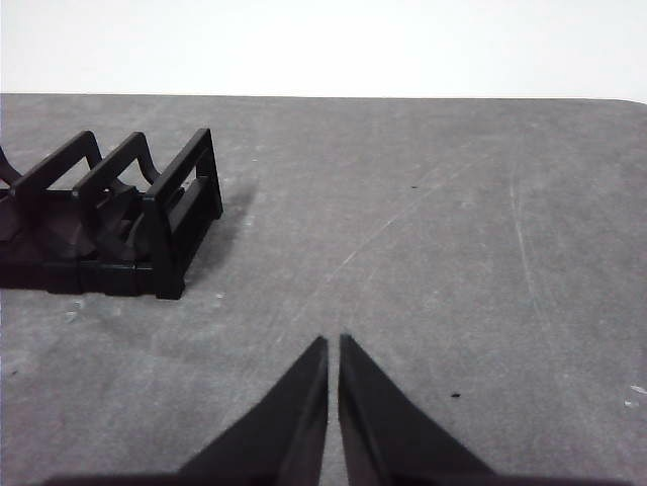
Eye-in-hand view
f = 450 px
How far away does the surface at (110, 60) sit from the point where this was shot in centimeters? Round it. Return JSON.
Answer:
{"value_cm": 68}
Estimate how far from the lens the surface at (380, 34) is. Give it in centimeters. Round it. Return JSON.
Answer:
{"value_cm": 65}
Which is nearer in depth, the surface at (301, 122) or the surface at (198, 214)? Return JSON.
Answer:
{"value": "surface at (198, 214)"}
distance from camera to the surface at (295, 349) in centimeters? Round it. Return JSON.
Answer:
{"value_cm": 27}
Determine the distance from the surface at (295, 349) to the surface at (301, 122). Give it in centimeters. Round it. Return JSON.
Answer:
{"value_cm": 40}
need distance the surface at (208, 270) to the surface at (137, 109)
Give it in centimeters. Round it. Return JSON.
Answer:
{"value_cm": 40}
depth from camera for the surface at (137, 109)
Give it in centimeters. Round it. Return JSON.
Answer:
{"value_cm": 64}
